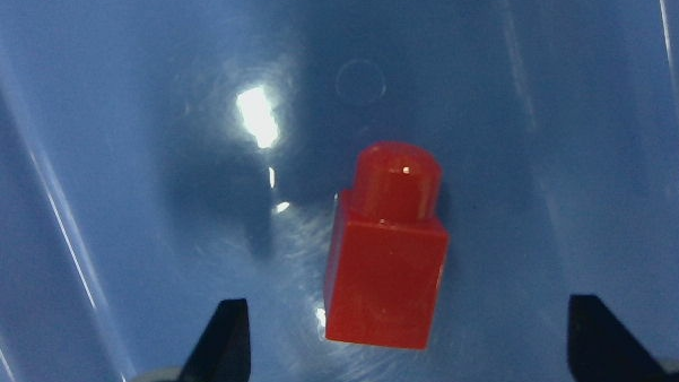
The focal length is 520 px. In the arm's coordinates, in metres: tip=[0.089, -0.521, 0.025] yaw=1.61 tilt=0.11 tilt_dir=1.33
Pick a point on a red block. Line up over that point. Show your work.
Red block: pixel (390, 242)
Where the gripper would land: (405, 308)
Gap right in the image ≈ -0.005 m
Gap up in the image ≈ 0.024 m
Image right, in the arm's axes = (cos(yaw), sin(yaw)) = (cos(1.61), sin(1.61)) = (-0.039, 0.999)
Image up, in the arm's axes = (-sin(yaw), cos(yaw)) = (-0.999, -0.039)
Move = gap right * image right + gap up * image up = -0.005 * (-0.039, 0.999) + 0.024 * (-0.999, -0.039) = (-0.024, -0.006) m
Goal = tip + move = (0.089, -0.521) + (-0.024, -0.006) = (0.065, -0.527) m
Length of the move = sqrt((-0.024)^2 + (-0.006)^2) = 0.025 m
Lined up before the move (within 0.02 m)? 0.025 >= 0.02, so no
